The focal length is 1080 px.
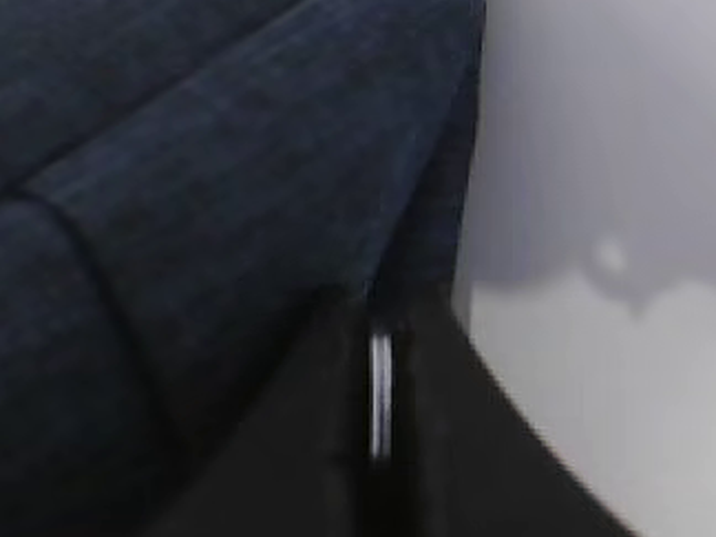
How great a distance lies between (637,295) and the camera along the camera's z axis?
14.0 cm

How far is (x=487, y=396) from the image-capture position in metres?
0.095

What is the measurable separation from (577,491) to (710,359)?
60 millimetres

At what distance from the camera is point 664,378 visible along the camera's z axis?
13.9cm

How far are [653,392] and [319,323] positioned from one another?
0.052 m

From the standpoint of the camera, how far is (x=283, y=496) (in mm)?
82

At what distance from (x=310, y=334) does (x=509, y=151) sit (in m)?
0.055

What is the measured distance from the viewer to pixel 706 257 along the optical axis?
13.4cm

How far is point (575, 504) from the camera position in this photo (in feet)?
0.264

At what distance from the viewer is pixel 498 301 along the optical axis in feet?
0.504

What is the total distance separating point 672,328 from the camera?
0.138 metres

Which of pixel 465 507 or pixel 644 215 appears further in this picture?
pixel 644 215

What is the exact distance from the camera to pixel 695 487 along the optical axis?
137mm

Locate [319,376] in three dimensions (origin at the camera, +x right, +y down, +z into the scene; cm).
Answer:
(-0.3, 1.0, 9.9)

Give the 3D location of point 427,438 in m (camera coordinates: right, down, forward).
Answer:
(0.006, 0.014, 0.090)

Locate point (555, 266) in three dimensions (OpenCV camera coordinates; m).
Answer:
(0.027, 0.000, 0.147)

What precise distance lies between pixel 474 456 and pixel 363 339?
0.078ft

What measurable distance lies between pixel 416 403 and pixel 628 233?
0.184 feet

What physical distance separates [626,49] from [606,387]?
4.4 centimetres

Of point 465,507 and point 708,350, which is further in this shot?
point 708,350
